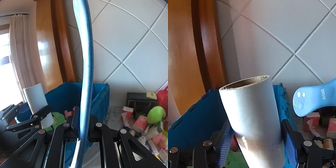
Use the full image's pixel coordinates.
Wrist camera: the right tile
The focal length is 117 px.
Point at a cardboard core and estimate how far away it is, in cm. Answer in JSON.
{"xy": [252, 123], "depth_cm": 8.6}
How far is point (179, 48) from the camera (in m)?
0.546
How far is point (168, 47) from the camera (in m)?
0.544
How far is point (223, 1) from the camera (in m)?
0.558
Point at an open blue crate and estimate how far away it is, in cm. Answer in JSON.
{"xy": [184, 129], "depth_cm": 36.6}
